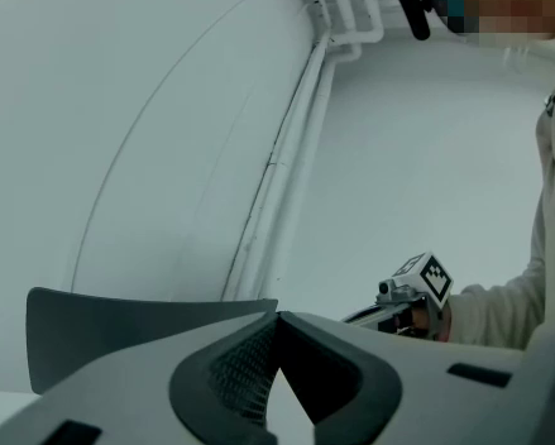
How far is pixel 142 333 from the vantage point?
334 mm

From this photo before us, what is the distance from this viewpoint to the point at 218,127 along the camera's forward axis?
22.74 inches

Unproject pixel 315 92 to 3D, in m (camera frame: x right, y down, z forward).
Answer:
(0.259, -0.891, 1.151)

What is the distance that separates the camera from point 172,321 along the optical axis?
399 millimetres

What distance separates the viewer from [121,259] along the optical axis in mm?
391

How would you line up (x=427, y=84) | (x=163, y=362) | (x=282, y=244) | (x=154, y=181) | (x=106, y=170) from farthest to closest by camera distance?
(x=427, y=84)
(x=282, y=244)
(x=154, y=181)
(x=106, y=170)
(x=163, y=362)

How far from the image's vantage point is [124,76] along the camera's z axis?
30.7 centimetres

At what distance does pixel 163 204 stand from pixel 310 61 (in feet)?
3.943

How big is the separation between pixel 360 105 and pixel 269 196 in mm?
1161

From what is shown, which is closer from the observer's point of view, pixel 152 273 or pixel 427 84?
pixel 152 273

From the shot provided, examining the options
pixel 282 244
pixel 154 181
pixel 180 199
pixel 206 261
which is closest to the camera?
pixel 154 181

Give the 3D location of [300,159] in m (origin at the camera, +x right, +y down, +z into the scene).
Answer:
(0.124, -0.344, 1.012)

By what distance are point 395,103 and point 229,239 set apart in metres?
1.493

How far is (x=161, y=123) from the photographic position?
0.420 metres

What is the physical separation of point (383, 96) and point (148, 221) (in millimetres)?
1694

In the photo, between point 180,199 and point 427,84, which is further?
point 427,84

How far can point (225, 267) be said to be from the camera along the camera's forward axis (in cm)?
71.3

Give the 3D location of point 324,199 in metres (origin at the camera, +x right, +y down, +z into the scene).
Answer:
(0.289, -0.145, 1.153)

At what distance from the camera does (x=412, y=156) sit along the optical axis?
1000mm

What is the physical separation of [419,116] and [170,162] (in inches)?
59.49

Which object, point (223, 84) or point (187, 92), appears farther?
point (223, 84)

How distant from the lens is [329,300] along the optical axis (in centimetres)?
96.0

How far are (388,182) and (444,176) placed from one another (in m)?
0.347
